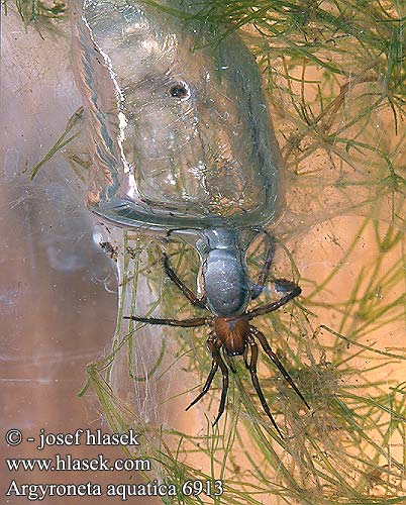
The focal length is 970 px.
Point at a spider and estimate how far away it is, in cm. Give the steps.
Position in the image: (231, 311)
Endpoints: (213, 228), (282, 436)
Apparent size = sqrt((282 - 213)**2 + (436 - 228)**2) = 219 px
Actual size ~ 2.2 cm
Depth = focal length * actual size / apparent size = 970 * 2.2 / 219 = 9.7 cm
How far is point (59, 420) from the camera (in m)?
0.108
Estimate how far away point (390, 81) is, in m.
0.097
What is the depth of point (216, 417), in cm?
10.5
